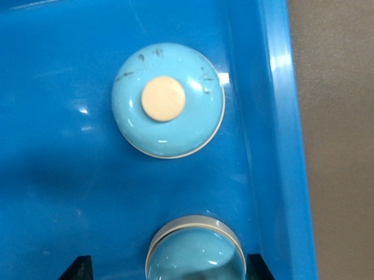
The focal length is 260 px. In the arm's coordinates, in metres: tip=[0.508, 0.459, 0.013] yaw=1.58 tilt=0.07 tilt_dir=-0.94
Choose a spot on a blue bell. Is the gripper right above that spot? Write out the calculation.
Blue bell: pixel (196, 270)
Going straight down, the gripper lands at: (169, 259)
Error right in the picture: about 0.017 m
Error up in the picture: about 0.006 m (measured in the arm's xy plane; from this camera angle, the point appears below the landing spot)
Picture right, in the arm's axes = (cos(yaw), sin(yaw)) = (cos(1.58), sin(1.58)) = (-0.009, 1.000)
Picture up, in the arm's axes = (-sin(yaw), cos(yaw)) = (-1.000, -0.009)
Move = error right * picture right + error up * picture up = 0.017 * (-0.009, 1.000) + 0.006 * (-1.000, -0.009) = (-0.006, 0.017) m
Goal = tip + move = (0.508, 0.459) + (-0.006, 0.017) = (0.502, 0.476) m
Distance to move = sqrt((-0.006)^2 + 0.017^2) = 0.018 m
Lined up (within 0.02 m)? 0.018 < 0.02, so yes
